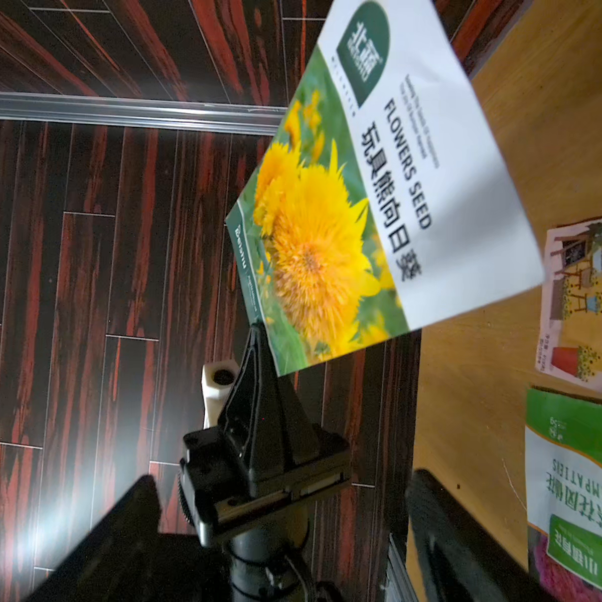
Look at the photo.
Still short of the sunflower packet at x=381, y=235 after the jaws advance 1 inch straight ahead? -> yes
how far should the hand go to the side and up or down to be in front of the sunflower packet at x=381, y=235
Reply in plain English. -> Needs 1.4 inches right and 2.2 inches up to point at the sunflower packet at x=381, y=235.
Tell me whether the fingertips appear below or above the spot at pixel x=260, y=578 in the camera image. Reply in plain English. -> The fingertips appear above the spot at pixel x=260, y=578 in the camera image.
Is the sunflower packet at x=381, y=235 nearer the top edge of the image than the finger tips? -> Yes.
